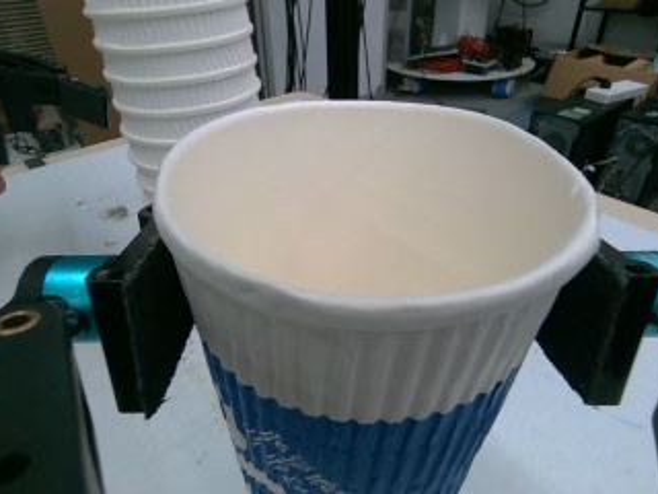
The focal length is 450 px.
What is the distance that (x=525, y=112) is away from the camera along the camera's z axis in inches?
103.60

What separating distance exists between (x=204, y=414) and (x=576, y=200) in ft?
0.73

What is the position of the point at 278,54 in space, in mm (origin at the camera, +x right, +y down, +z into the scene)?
(-159, -606, 1400)

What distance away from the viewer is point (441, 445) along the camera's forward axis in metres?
0.07

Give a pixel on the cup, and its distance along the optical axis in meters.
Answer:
(364,340), 0.056 meters

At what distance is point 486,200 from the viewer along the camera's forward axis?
9.7cm

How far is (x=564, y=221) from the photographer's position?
0.265ft

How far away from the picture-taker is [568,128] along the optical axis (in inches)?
57.33

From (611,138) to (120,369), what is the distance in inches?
73.41

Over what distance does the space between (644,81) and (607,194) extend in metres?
0.91

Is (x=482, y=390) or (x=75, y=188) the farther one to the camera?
(x=75, y=188)

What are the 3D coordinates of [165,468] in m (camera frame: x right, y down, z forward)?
(-0.081, 0.110, 0.219)

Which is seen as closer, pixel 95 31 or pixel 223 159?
pixel 223 159

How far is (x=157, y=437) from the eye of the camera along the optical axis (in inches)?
9.16

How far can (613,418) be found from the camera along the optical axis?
23.7 cm

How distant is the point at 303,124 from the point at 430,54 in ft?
10.29

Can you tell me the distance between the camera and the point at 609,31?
2.96 metres

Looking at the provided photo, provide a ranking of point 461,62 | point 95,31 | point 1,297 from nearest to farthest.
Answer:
point 95,31 < point 1,297 < point 461,62
